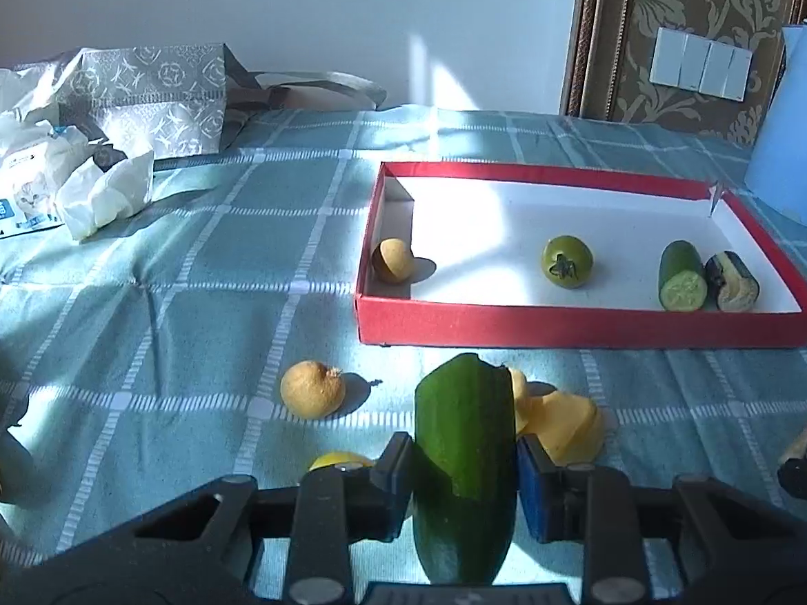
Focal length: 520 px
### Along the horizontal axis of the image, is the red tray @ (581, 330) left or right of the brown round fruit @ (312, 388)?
right

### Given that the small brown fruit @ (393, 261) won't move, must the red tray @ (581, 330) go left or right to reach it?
left

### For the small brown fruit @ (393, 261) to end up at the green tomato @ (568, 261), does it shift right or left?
right

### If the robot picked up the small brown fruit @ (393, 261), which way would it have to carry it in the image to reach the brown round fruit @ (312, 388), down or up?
down

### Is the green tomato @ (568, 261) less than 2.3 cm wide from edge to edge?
nope

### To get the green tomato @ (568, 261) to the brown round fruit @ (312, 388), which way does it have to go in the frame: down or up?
down

